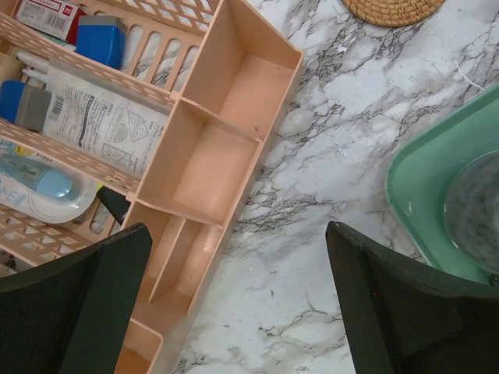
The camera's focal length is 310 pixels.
The distance separating the woven coaster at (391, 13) from the fingertips is twenty-six centimetres.
